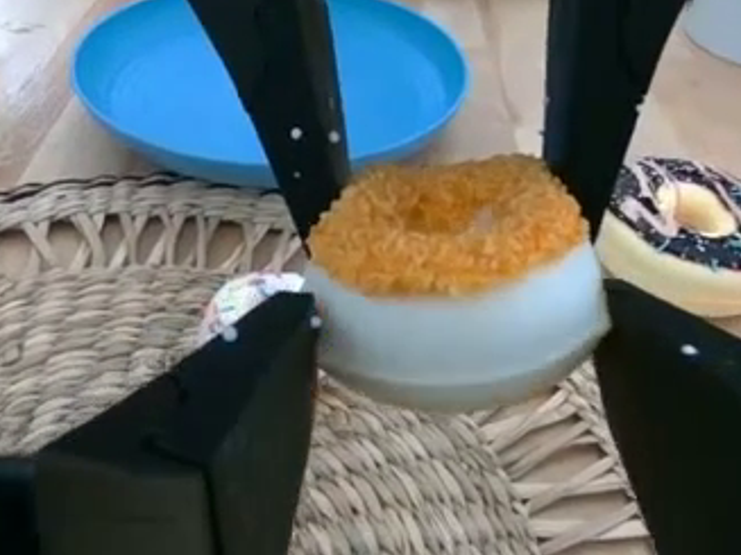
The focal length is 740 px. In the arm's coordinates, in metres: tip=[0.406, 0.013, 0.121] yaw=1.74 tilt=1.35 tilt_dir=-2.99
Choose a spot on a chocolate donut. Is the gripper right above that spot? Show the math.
Chocolate donut: pixel (701, 234)
Going straight down, the gripper lands at: (463, 316)
Gap right in the picture ~ 0.117 m
Gap up in the picture ~ 0.149 m
Picture right, in the arm's axes = (cos(yaw), sin(yaw)) = (cos(1.74), sin(1.74)) = (-0.168, 0.986)
Picture up, in the arm's axes = (-sin(yaw), cos(yaw)) = (-0.986, -0.168)
Move = gap right * picture right + gap up * picture up = 0.117 * (-0.168, 0.986) + 0.149 * (-0.986, -0.168) = (-0.167, 0.090) m
New position = tip + move = (0.406, 0.013) + (-0.167, 0.090) = (0.239, 0.103) m
Distance to move = sqrt((-0.167)**2 + 0.090**2) = 0.190 m
Lined up (within 0.02 m)? 0.190 >= 0.02, so no
